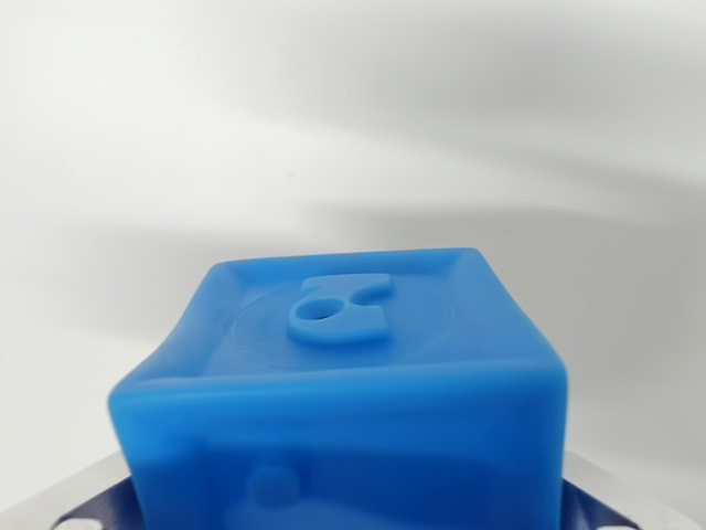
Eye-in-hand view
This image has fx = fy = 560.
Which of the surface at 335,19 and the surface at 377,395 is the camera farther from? surface at 335,19
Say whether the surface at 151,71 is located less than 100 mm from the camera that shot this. No
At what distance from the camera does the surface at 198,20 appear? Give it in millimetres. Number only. 155
